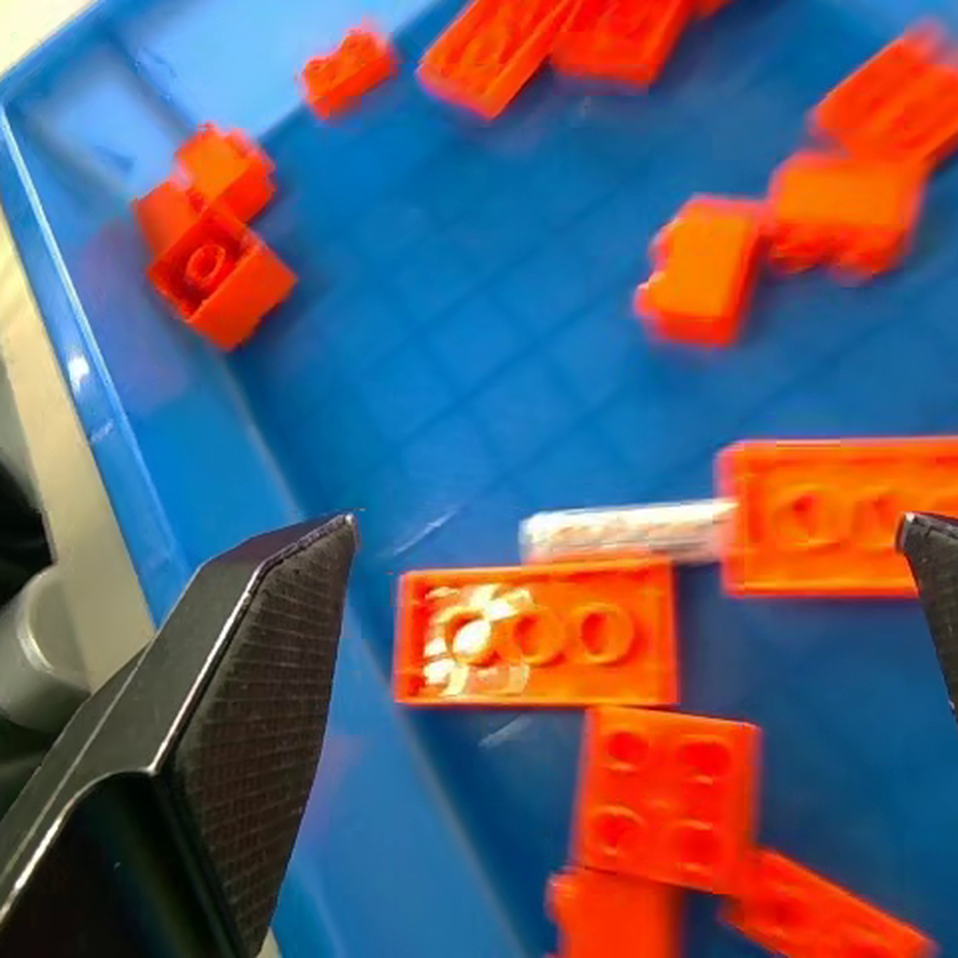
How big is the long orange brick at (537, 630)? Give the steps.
Physical span ≈ 6.1 cm
Edges: (398, 630), (673, 630)
Span in pixels = 673 − 398 = 275 px
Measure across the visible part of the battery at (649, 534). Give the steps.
Physical span ≈ 4.5 cm
Edges: (522, 544), (727, 528)
Span in pixels = √((727 − 522)² + (544 − 528)²) = 206 px
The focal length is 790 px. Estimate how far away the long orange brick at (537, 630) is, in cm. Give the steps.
Distance = focal length × physical span / span in pixels = 790 × 6.1 / 275 = 17.5 cm
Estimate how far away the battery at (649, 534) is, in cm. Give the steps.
Distance = focal length × physical span / span in pixels = 790 × 4.5 / 206 = 17.3 cm
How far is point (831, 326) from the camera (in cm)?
18.3
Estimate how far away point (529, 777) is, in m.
0.168
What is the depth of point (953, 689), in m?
0.092
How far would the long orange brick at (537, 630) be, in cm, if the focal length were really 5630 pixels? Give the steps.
Distance = focal length × physical span / span in pixels = 5630 × 6.1 / 275 = 124.9 cm
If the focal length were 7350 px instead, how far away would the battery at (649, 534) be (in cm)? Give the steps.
Distance = focal length × physical span / span in pixels = 7350 × 4.5 / 206 = 160.6 cm
